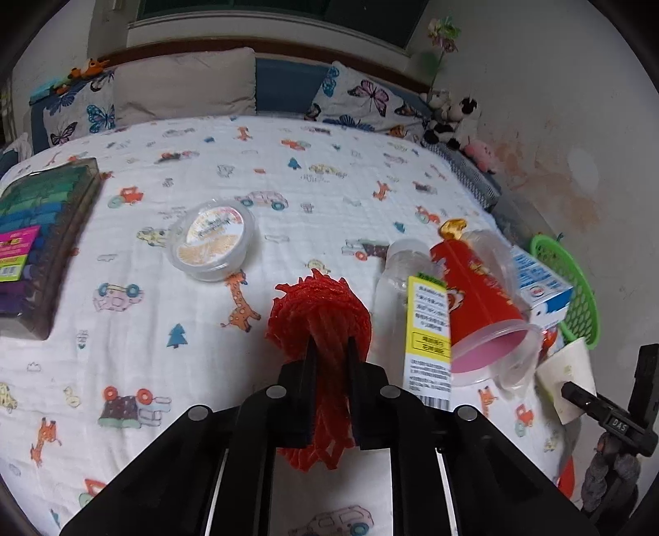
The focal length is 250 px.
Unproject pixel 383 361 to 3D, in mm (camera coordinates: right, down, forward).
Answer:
(41, 60, 179)

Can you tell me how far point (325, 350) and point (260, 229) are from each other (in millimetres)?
151

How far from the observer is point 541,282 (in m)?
0.18

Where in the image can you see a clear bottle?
[393,302]

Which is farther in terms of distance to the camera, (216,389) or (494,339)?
(494,339)

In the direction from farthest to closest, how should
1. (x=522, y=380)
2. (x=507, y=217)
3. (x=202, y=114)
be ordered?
1. (x=507, y=217)
2. (x=202, y=114)
3. (x=522, y=380)

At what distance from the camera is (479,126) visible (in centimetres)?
103.4

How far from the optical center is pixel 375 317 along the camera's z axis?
0.20 m

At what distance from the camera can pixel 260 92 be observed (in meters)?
0.84

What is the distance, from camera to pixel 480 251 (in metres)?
0.20

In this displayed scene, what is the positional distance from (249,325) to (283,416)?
110mm

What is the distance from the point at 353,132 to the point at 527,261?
38.6cm

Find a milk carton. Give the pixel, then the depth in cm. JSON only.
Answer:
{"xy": [540, 285], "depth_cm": 17.8}

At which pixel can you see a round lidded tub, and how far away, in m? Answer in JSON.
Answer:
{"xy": [212, 241], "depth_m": 0.162}

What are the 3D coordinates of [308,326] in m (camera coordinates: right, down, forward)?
(-0.009, 0.022, 0.117)

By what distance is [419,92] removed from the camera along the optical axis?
1250mm

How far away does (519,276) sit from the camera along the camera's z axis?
0.20 m

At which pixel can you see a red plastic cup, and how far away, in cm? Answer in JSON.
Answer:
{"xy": [482, 301], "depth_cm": 15.2}

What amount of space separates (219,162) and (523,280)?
1.179ft

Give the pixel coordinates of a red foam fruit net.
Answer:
(319, 305)

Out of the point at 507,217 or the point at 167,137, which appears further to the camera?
the point at 507,217

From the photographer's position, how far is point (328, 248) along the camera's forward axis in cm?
23.2
